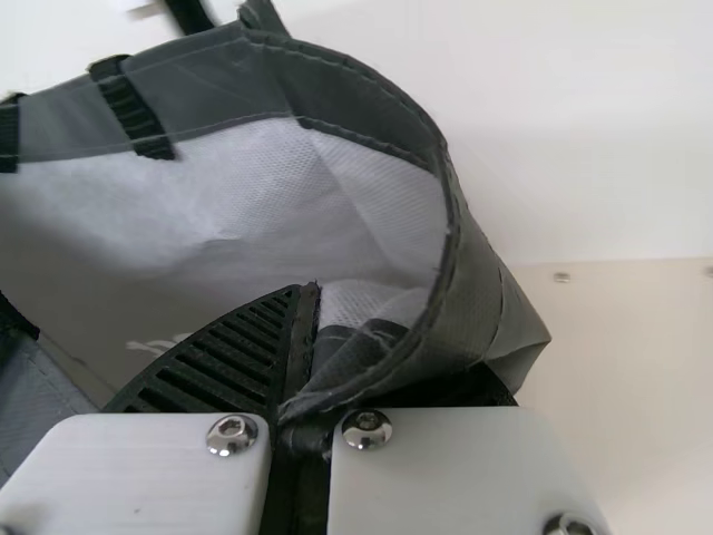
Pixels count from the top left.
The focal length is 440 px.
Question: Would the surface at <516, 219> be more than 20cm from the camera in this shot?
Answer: Yes.

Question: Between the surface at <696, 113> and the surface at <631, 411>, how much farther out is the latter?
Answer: The depth gap between the surface at <696, 113> and the farther surface at <631, 411> is 5.6cm.

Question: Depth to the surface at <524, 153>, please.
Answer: The distance between the lens and the surface at <524, 153> is 38.3cm.

